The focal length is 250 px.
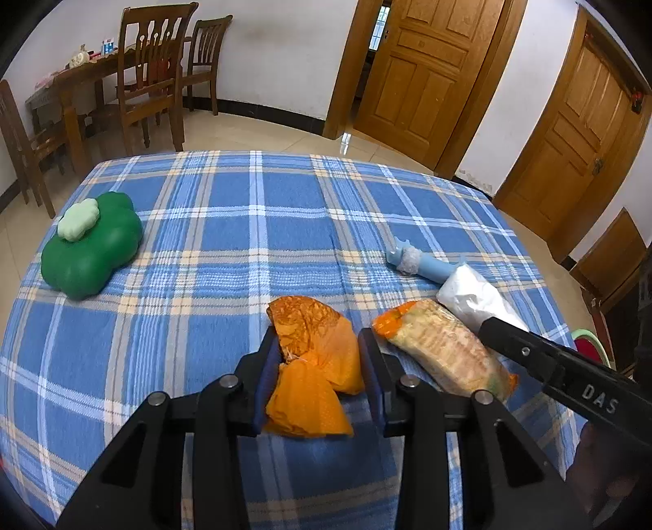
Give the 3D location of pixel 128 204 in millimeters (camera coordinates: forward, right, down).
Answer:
(144, -148, -50)

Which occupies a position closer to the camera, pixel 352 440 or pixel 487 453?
pixel 487 453

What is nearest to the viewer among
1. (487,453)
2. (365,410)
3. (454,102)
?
(487,453)

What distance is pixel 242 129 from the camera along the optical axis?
61.94 inches

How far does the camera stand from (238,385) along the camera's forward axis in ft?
0.24

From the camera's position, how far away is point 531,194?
1.46 meters

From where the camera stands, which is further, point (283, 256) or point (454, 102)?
point (454, 102)

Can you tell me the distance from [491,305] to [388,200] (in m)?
0.15

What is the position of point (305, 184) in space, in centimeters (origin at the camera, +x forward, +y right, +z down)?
(22.9, -1.7, -8.1)

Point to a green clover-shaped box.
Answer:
(92, 249)

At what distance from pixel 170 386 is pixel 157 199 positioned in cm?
16.1

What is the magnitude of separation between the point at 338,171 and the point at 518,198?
2108mm

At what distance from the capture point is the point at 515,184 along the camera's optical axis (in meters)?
1.48

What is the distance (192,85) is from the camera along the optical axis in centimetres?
157.3

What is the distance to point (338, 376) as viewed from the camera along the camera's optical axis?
0.10 m

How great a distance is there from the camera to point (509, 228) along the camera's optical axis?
0.28m

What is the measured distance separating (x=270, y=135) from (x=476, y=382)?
5.945 feet

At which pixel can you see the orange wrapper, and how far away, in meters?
(314, 367), 0.104 meters

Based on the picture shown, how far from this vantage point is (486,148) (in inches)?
49.85
